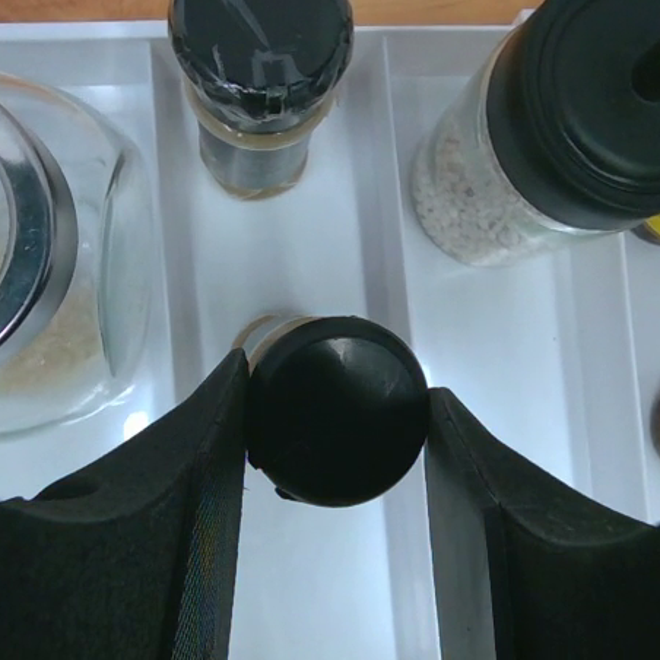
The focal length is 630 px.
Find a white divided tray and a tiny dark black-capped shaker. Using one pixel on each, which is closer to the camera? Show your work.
White divided tray: pixel (558, 338), depth ≈ 26.0 cm
Tiny dark black-capped shaker: pixel (262, 24), depth ≈ 13.7 cm
Depths: 13.7 < 26.0
Closer to the camera: tiny dark black-capped shaker
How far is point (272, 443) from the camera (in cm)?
11.7
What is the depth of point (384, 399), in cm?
13.3
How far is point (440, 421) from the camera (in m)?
0.119
